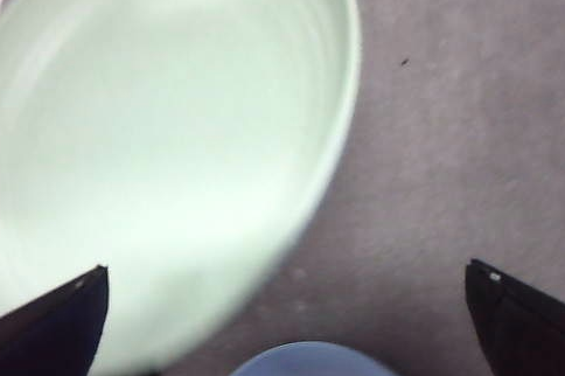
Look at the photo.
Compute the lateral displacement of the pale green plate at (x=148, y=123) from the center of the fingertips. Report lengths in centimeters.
left 6.5 cm
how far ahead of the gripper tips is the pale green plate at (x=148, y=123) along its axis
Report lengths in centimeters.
approx. 12.5 cm
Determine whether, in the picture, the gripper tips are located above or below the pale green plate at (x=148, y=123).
below
